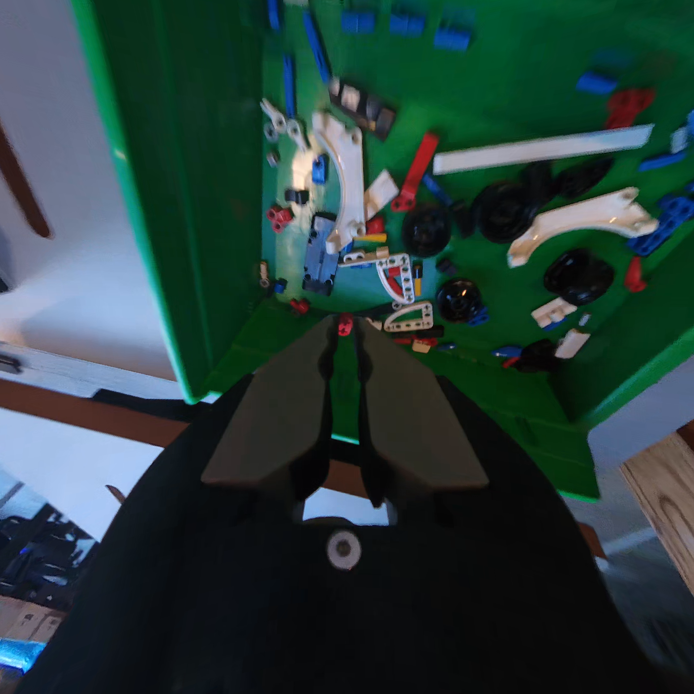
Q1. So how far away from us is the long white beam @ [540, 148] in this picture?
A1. Around 15.3 centimetres.

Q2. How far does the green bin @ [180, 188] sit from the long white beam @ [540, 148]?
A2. Around 17.9 centimetres.

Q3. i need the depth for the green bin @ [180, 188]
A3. Around 12.4 centimetres.

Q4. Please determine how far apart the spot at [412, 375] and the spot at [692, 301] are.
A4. Around 19.4 centimetres.

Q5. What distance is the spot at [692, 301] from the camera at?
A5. Around 16.7 centimetres.

